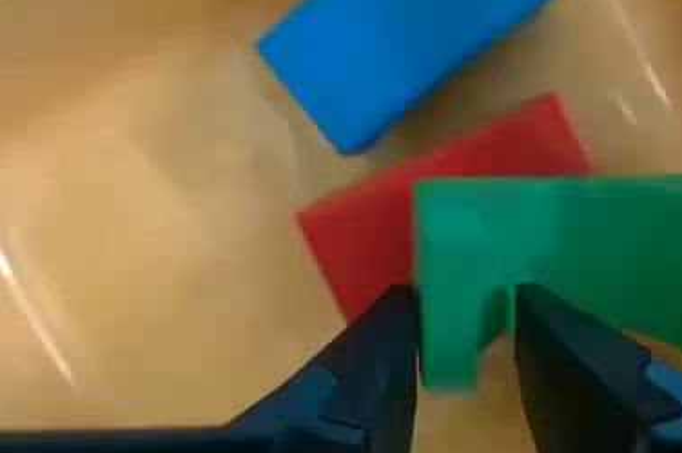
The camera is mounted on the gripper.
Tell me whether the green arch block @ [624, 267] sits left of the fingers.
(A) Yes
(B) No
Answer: B
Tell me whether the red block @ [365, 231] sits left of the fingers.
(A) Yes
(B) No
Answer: A
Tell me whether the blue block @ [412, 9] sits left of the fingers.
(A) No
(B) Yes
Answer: B
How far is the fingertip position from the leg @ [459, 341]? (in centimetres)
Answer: 0.8 cm.
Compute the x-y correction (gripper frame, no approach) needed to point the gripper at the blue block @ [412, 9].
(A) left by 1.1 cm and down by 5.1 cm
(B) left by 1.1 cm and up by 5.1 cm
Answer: B
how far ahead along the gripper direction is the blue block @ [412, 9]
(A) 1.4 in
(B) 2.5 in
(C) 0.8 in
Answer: C
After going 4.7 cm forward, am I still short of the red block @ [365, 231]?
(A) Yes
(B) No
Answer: B
